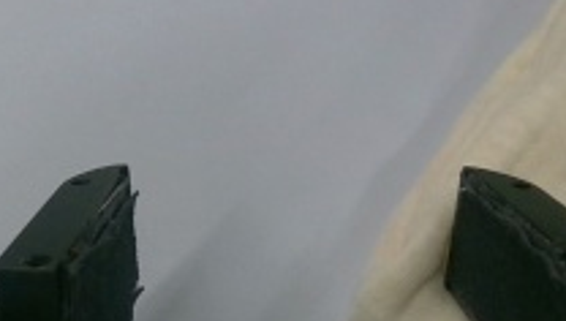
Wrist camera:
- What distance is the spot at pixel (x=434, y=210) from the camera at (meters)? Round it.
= 0.11
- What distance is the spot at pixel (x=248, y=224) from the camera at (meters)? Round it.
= 0.13
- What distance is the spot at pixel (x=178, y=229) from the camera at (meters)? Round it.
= 0.13
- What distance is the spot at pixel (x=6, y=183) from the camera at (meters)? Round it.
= 0.14
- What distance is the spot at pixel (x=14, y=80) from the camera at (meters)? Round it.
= 0.16
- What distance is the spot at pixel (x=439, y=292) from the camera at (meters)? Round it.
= 0.10
